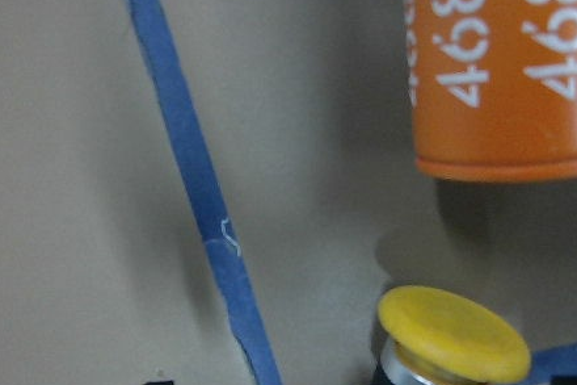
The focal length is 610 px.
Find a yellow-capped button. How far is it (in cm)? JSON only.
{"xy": [439, 326], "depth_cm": 14.5}
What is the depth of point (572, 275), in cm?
16.4
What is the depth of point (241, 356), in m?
0.180
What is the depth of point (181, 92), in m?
0.168
